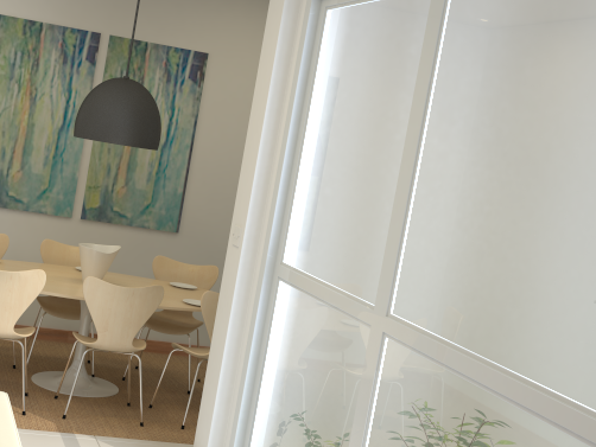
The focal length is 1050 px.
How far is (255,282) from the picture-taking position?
5.61 m

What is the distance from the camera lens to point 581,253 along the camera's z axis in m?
3.16

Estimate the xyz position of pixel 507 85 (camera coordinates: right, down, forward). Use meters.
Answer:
(0.70, -0.47, 3.67)

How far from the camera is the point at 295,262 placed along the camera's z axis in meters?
5.29

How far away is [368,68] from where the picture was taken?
4783 millimetres

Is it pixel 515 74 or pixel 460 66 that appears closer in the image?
pixel 515 74

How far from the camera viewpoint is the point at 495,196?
143 inches

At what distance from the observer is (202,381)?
806 centimetres

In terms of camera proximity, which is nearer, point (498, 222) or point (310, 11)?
point (498, 222)

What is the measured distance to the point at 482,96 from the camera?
3.81 meters

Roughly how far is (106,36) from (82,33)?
196 mm

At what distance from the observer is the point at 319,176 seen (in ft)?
16.9

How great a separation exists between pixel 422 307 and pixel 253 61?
16.7 ft

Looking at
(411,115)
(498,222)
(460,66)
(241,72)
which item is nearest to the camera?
(498,222)

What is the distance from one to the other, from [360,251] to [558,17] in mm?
1486

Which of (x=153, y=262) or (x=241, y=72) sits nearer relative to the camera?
(x=153, y=262)

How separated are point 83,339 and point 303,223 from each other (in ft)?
6.75

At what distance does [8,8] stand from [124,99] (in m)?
1.82

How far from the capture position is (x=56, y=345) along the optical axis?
831 cm

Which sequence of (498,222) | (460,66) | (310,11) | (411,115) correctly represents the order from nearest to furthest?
1. (498,222)
2. (460,66)
3. (411,115)
4. (310,11)

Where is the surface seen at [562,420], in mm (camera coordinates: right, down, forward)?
(748, 563, 3114)

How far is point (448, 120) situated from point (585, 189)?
0.93 metres

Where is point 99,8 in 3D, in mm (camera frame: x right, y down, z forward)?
(-1582, -1716, 8263)
